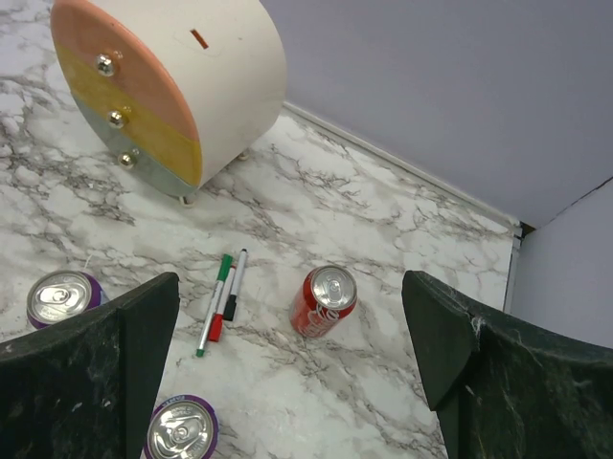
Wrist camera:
Along the gripper's pointing direction, how far is the fingertip plane from the purple can at x=64, y=294? Answer: approximately 4.0 inches
Give the lateral move that would center the gripper on the red Coke can at x=327, y=296. Answer: right by 1.2 inches
What lateral offset separates the purple can at x=64, y=294 from the gripper's fingertips? Answer: left by 8.8 inches
Would the hand remain short of the red Coke can at x=327, y=296 following a 3 inches forward move along its axis? Answer: yes
